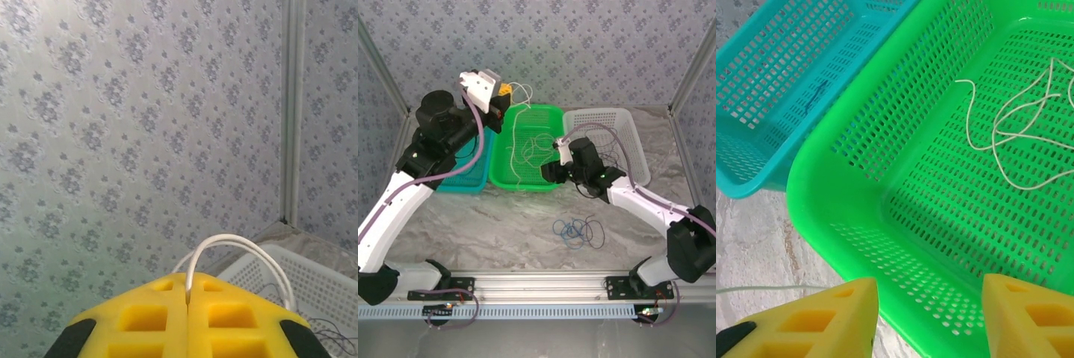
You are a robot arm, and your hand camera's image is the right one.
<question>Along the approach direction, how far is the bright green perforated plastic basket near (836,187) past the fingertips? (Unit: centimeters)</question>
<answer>17.3 centimeters ahead.</answer>
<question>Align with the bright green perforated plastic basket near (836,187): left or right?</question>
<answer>Easy: left.</answer>
